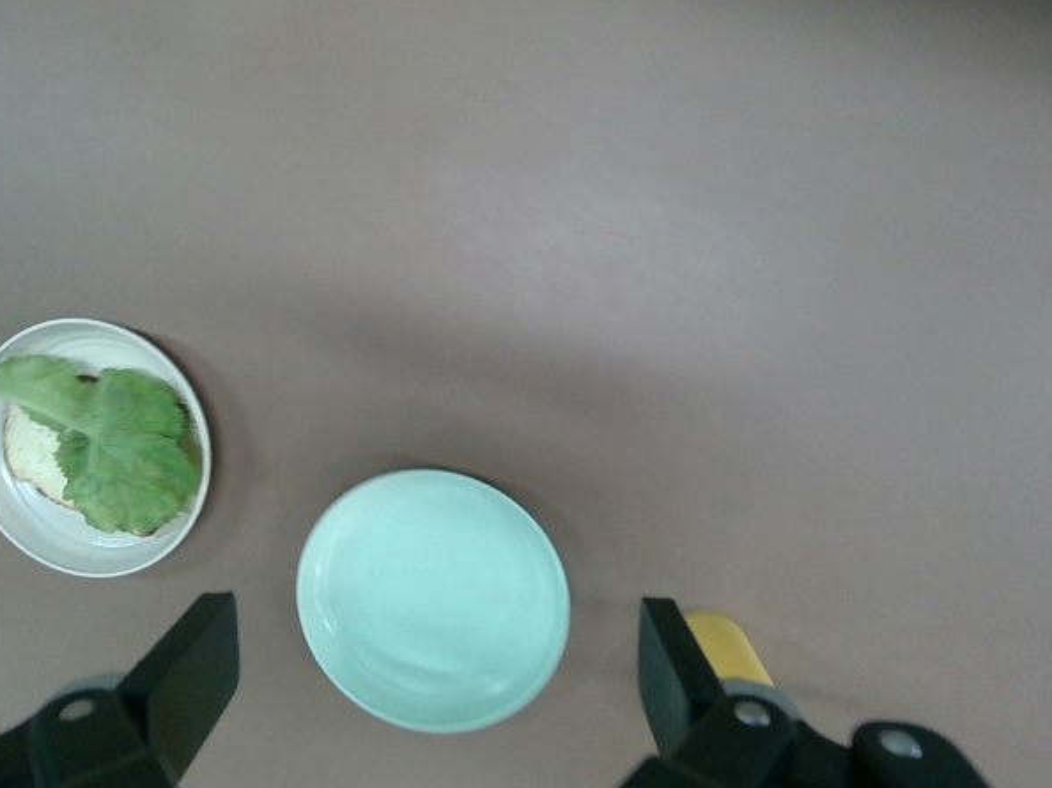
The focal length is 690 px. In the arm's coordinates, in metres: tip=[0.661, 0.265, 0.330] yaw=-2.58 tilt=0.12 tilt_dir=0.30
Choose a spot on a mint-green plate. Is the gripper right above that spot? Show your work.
Mint-green plate: at (433, 588)
Going straight down, the gripper lands at: (526, 409)
Error right in the picture ≈ -0.070 m
Error up in the picture ≈ -0.134 m
Picture right, in the arm's axes = (cos(yaw), sin(yaw)) = (cos(-2.58), sin(-2.58)) = (-0.846, -0.533)
Picture up, in the arm's axes = (-sin(yaw), cos(yaw)) = (0.533, -0.846)
Move = error right · picture right + error up · picture up = -0.070 · (-0.846, -0.533) + (-0.134) · (0.533, -0.846) = (-0.012, 0.151) m
Goal = tip + move = (0.661, 0.265) + (-0.012, 0.151) = (0.649, 0.416) m
Distance to move = √((-0.012)² + 0.151²) = 0.151 m
Lined up (within 0.02 m)? 0.151 ≥ 0.02, so no
